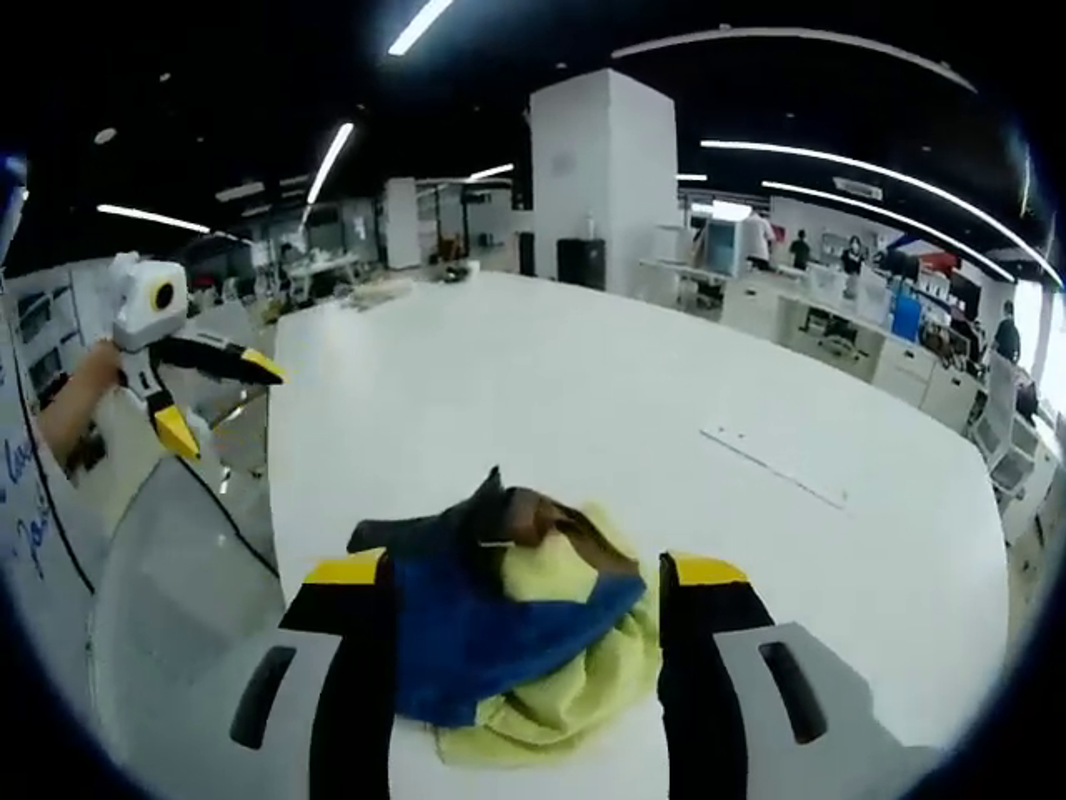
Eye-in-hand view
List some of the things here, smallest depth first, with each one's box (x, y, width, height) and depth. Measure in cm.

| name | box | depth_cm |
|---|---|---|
| blue cloth | [393, 547, 252, 180] | 20.8 |
| white drawer cabinet | [721, 282, 59, 60] | 191.0 |
| white office chair | [288, 265, 23, 38] | 451.8 |

